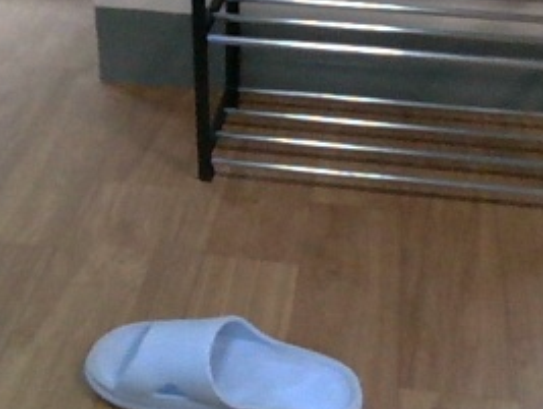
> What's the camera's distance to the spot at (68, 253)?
0.883 m.
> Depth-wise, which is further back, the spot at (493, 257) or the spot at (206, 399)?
The spot at (493, 257).
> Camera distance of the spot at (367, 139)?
1.079 m.
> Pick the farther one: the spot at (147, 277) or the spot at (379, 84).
The spot at (379, 84).
